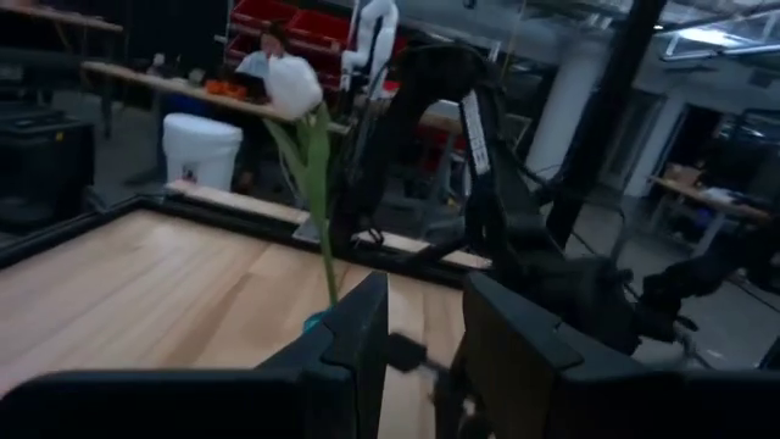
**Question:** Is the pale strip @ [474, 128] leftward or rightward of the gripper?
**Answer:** right

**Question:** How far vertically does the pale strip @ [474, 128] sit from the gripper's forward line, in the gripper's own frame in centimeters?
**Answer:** up: 0.5

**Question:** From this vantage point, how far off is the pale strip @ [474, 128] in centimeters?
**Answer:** 43.0

